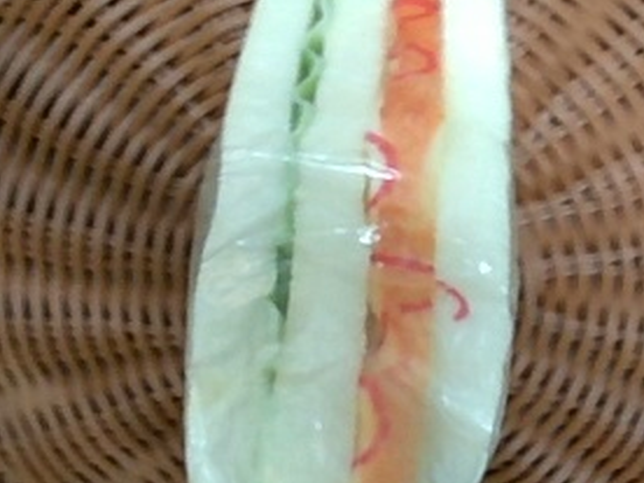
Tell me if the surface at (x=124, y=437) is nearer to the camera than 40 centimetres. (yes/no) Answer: yes
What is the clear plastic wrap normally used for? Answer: Keeping food fresh and clean
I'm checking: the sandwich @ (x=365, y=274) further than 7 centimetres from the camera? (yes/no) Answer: yes
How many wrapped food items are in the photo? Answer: Just one
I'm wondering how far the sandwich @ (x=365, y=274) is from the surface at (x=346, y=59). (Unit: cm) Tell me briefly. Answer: I get 4.2 centimetres.
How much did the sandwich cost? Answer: The photo doesn't show a price, so I can't tell what the sandwich cost.
